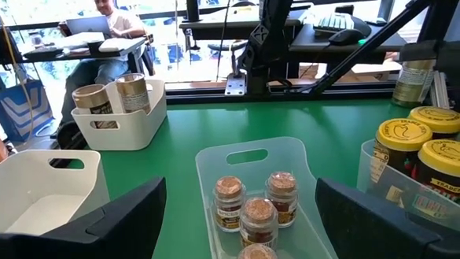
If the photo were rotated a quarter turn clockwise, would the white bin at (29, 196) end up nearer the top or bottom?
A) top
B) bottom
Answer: A
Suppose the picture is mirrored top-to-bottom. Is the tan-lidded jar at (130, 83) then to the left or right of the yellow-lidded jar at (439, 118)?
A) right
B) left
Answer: B
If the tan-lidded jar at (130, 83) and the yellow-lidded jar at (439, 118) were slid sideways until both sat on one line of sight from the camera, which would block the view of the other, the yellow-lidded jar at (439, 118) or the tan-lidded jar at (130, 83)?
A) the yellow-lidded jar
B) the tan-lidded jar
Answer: A
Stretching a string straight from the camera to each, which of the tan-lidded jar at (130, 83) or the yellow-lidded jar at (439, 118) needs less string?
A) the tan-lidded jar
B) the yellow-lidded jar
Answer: B
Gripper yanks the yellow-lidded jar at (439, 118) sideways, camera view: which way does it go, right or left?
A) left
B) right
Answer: A
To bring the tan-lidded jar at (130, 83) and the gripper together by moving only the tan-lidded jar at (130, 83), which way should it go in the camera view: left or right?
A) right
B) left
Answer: A
